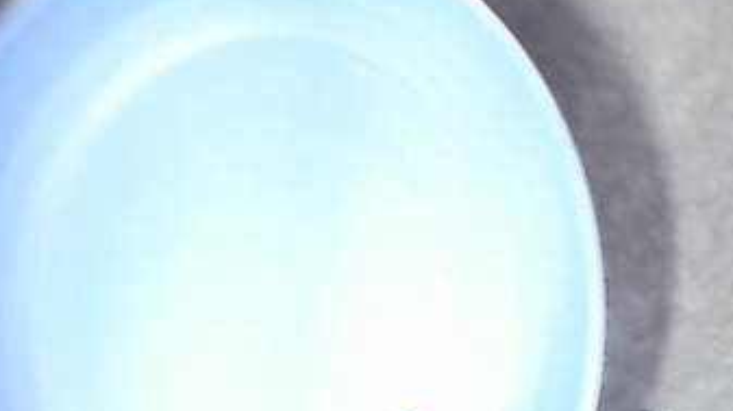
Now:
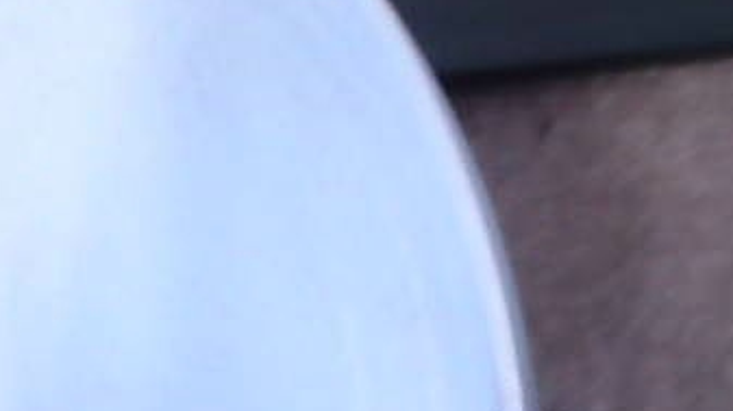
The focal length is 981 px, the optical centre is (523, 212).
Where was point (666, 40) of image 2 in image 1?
out of view
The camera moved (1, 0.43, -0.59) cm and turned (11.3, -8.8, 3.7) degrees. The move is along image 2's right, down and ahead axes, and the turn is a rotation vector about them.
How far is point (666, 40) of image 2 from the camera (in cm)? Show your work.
In image 1: out of view, so can't triangulate
Estimated depth ~ 24.8 cm
